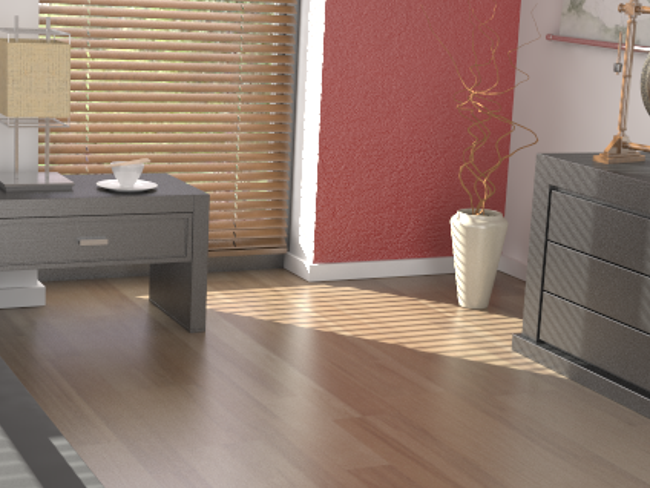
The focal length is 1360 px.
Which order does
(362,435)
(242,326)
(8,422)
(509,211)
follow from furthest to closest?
(509,211) → (242,326) → (362,435) → (8,422)

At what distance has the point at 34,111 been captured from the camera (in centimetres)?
395

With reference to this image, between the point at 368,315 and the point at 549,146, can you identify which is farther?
the point at 549,146

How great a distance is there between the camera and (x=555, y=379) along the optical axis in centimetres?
382

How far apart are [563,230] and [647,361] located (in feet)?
1.66

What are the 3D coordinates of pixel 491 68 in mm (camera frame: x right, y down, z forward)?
(619, -652, 5025)

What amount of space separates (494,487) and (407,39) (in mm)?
2244

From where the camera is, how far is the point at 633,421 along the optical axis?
3.49 meters

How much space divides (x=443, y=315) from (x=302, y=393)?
3.29 ft

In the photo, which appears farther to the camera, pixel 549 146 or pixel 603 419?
pixel 549 146

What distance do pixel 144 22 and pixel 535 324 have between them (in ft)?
5.55

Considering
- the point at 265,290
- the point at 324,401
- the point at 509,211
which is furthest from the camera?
the point at 509,211

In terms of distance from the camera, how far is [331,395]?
11.8 ft

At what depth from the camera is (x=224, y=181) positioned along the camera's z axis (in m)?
4.93

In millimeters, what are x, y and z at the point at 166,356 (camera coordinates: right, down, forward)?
(-447, 319, 3881)

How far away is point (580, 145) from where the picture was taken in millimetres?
4719

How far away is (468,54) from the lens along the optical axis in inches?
196

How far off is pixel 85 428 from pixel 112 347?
69 centimetres

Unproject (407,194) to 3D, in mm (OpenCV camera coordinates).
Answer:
(303, -183, 4983)

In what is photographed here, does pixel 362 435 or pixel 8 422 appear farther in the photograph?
pixel 362 435

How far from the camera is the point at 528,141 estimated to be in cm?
502

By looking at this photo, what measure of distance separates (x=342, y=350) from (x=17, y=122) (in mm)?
1157

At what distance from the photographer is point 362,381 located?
3732mm
